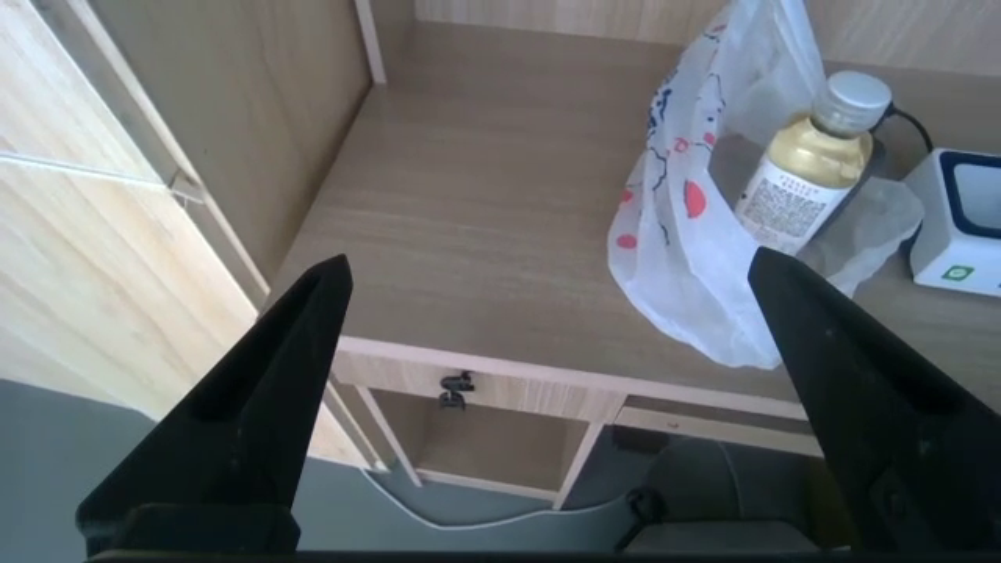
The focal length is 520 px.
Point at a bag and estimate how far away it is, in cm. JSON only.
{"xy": [676, 286], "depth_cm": 37.6}
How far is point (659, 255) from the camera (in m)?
0.387
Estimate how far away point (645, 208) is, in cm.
40.5
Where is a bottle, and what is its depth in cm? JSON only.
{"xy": [818, 154], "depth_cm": 32.5}
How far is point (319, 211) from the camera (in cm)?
46.9
